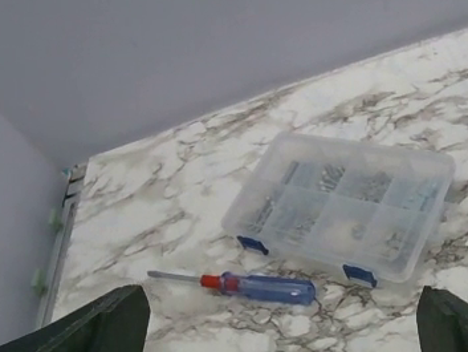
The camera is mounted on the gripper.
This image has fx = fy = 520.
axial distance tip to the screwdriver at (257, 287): 200 millimetres
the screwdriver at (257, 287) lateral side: left
